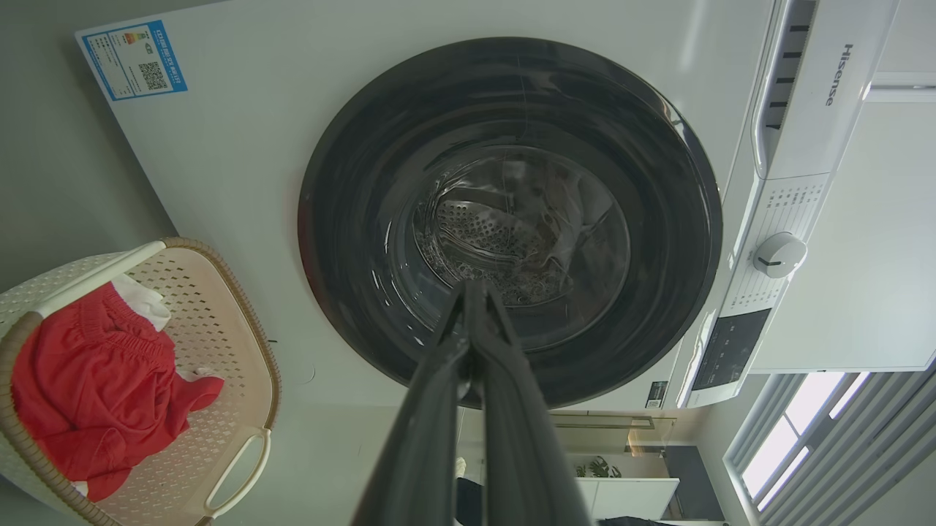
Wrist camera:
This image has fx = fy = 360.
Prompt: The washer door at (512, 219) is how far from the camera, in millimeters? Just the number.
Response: 466

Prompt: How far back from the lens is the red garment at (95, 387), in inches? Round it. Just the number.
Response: 13

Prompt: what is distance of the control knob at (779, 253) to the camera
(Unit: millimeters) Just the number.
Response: 419

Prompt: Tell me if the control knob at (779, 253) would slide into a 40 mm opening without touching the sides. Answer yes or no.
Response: no

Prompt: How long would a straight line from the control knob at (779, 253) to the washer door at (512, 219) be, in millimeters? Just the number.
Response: 326

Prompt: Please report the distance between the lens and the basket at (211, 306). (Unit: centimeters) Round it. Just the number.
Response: 44

